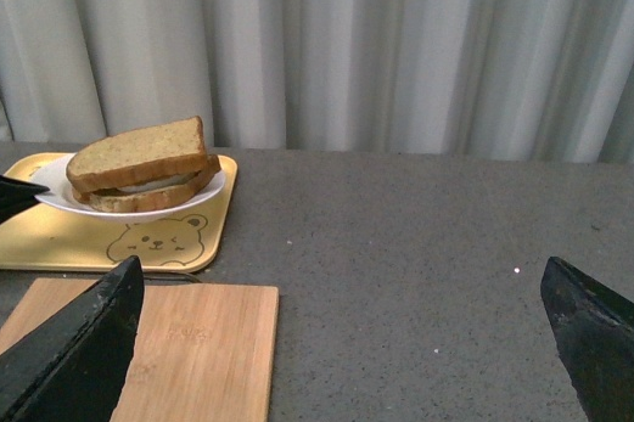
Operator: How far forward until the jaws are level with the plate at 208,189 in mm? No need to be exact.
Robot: Close to 366 millimeters.
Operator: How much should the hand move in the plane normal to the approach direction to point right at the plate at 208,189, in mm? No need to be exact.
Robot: Go 101 millimeters left and 222 millimeters down.
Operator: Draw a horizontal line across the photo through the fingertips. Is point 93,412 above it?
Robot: No.
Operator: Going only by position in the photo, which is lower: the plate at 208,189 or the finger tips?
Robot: The finger tips are lower in the photo.
